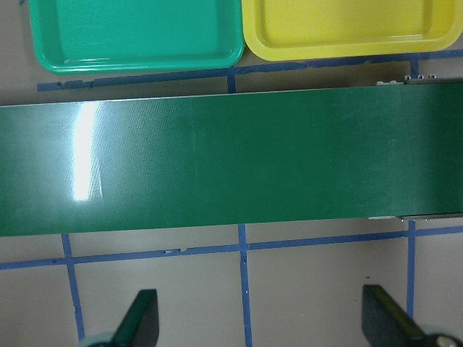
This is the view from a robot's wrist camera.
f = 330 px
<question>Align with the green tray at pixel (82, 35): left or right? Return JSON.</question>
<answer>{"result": "left"}</answer>
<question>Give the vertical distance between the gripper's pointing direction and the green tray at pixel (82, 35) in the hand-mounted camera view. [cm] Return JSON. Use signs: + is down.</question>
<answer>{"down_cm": -20.6}</answer>
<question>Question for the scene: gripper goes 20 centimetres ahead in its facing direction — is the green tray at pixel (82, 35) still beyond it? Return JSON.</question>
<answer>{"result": true}</answer>
